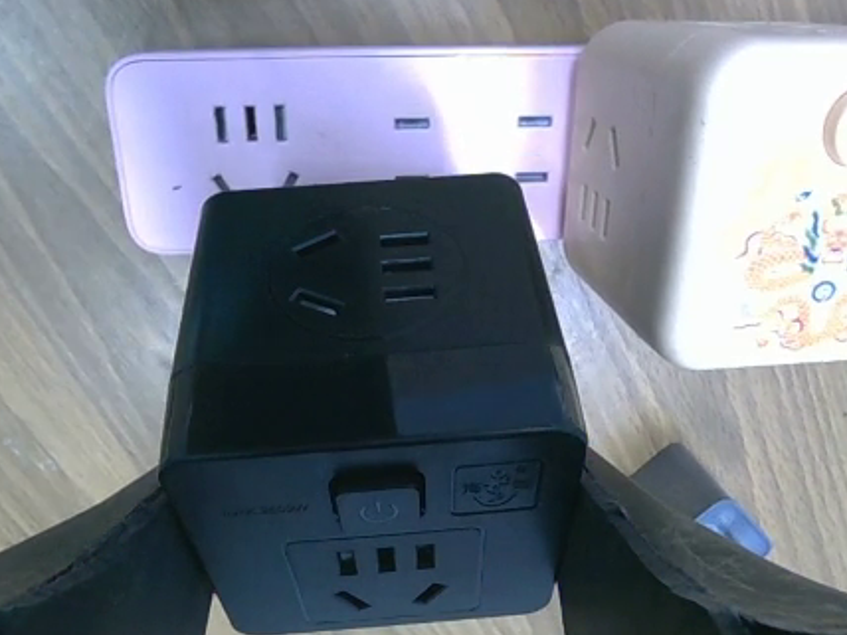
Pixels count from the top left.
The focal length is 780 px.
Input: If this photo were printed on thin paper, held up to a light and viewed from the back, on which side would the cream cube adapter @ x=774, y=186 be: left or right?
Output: left
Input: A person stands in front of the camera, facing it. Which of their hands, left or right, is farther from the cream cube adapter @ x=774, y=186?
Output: right
